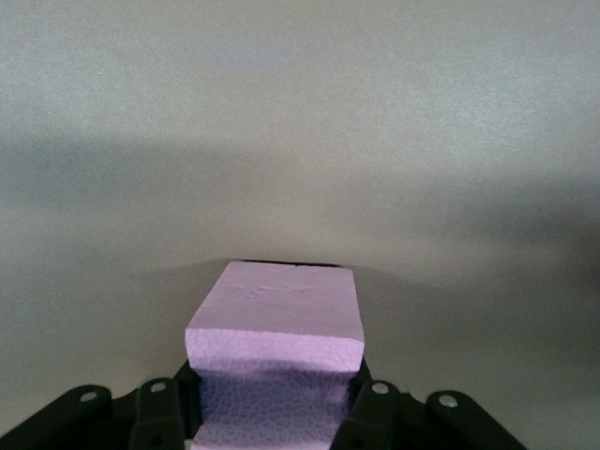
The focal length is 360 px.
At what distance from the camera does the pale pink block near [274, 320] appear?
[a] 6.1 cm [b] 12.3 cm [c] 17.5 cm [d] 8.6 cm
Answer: [b]
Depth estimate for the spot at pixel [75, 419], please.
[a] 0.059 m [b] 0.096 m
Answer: [b]
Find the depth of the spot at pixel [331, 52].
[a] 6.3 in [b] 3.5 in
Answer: [a]
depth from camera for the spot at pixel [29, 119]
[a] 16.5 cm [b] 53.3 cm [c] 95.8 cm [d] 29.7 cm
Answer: [a]
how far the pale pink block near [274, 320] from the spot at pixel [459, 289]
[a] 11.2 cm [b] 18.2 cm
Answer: [a]
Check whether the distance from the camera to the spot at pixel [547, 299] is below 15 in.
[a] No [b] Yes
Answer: [b]
